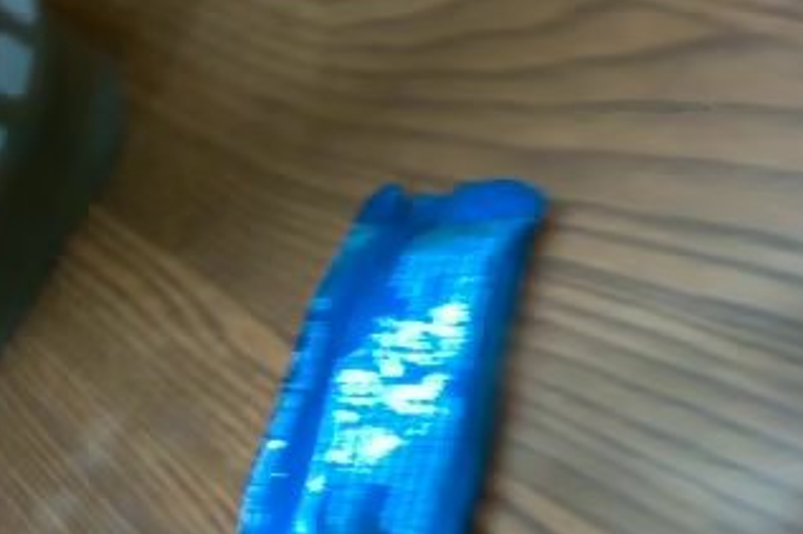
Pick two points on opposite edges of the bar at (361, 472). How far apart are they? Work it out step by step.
Physical span ≈ 5.4 cm
Edge pixels: (258, 451), (479, 496)
Span in pixels = √((479 − 258)² + (496 − 451)²) = 226 px
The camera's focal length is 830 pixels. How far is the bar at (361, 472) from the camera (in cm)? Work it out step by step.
Distance = focal length × physical span / span in pixels = 830 × 5.4 / 226 = 19.8 cm
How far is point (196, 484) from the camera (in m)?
0.25
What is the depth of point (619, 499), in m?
0.19
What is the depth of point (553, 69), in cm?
21.8
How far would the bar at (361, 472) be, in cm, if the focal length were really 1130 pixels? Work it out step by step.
Distance = focal length × physical span / span in pixels = 1130 × 5.4 / 226 = 27.0 cm
